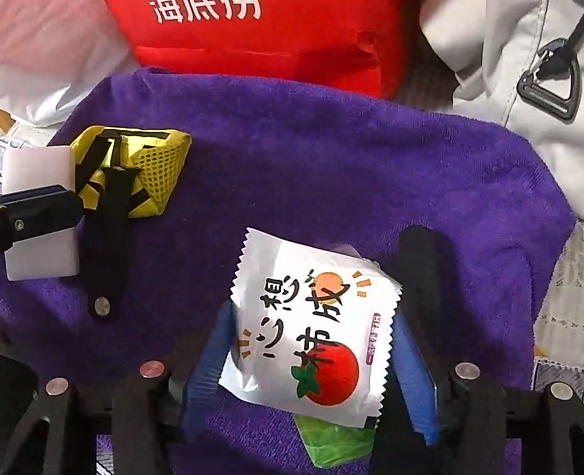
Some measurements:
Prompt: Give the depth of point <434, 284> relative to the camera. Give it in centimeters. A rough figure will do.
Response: Close to 12 centimeters.

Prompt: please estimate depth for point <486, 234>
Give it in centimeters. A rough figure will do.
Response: About 14 centimeters.

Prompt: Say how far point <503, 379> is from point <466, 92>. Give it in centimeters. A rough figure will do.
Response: That's roughly 17 centimeters.

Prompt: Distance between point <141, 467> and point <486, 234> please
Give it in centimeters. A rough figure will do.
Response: 15 centimeters or so.

